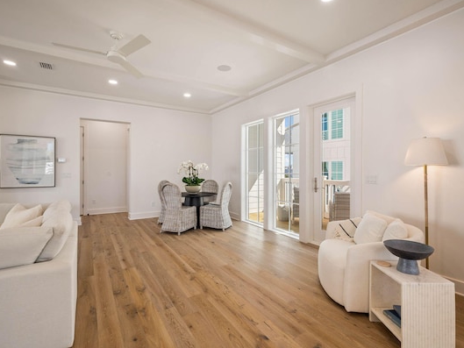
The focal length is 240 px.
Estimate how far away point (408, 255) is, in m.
1.765
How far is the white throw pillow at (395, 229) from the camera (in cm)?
216.5
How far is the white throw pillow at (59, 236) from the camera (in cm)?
176.9
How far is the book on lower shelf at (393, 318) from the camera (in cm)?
181.9
